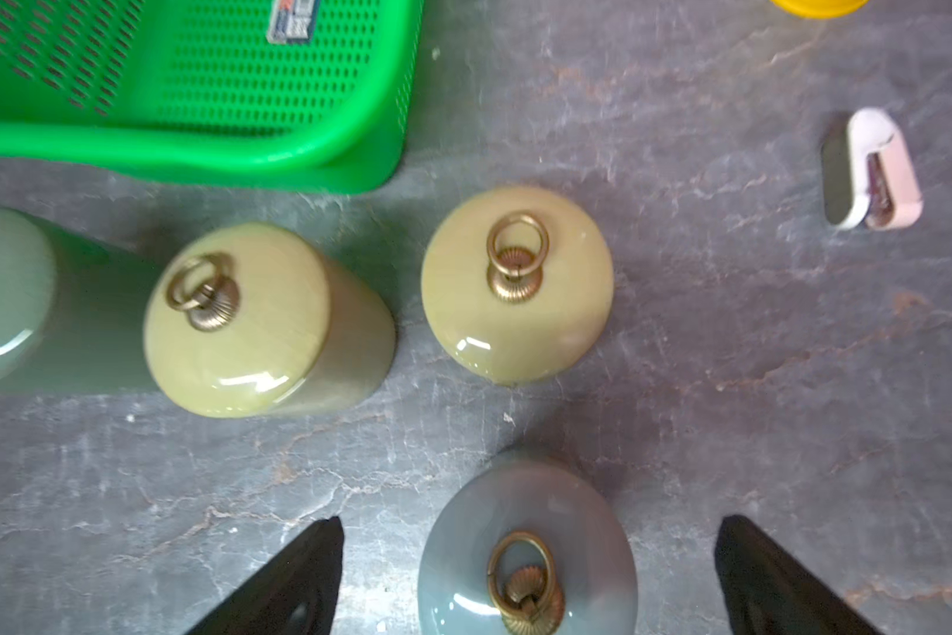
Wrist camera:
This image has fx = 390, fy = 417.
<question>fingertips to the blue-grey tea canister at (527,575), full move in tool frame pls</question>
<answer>1 mm right, 44 mm down, 21 mm forward</answer>
